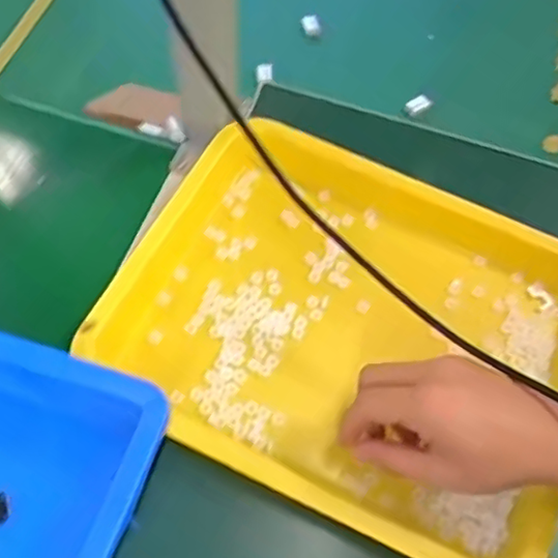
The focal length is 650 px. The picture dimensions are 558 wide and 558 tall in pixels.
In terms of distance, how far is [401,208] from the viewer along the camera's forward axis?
517 millimetres

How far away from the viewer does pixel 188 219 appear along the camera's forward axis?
509mm

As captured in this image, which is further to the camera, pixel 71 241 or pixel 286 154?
pixel 71 241

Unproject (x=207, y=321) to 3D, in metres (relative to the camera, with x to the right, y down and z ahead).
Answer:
(-0.052, 0.031, 0.477)

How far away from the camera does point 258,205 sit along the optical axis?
0.525 metres

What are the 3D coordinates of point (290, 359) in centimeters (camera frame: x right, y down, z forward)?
(0.8, 5.8, 46.6)

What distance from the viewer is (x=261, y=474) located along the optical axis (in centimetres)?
40.2

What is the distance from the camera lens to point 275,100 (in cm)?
61.8

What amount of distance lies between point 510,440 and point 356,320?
0.541 ft

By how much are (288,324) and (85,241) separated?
531 millimetres

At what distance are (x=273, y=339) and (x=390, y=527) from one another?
0.153 m

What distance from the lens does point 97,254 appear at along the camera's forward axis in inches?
36.86

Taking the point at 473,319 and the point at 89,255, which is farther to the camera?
the point at 89,255

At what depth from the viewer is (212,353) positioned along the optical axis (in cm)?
46.4

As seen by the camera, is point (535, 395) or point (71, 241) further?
point (71, 241)

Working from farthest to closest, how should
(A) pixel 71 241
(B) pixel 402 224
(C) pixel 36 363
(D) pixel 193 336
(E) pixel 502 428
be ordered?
(A) pixel 71 241 → (B) pixel 402 224 → (D) pixel 193 336 → (C) pixel 36 363 → (E) pixel 502 428

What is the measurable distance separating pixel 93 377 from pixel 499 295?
1.010ft

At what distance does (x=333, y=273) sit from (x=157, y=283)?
13.3cm

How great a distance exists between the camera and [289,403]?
0.453 meters

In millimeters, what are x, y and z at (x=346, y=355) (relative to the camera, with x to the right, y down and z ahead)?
(49, 56, 472)

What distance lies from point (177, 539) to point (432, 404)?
0.269 meters

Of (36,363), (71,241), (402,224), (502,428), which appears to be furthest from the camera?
(71,241)

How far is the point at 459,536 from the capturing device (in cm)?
40.7
